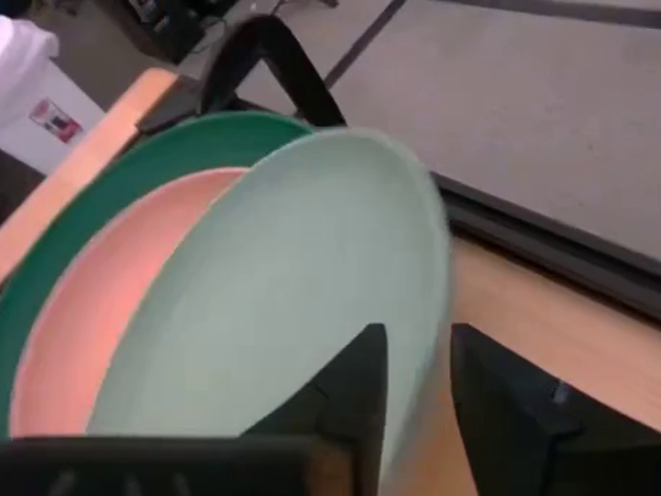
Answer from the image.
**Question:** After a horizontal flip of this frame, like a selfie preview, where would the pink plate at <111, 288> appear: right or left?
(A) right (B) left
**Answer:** (A) right

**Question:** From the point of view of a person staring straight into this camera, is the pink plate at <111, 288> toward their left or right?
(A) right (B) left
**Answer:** (A) right

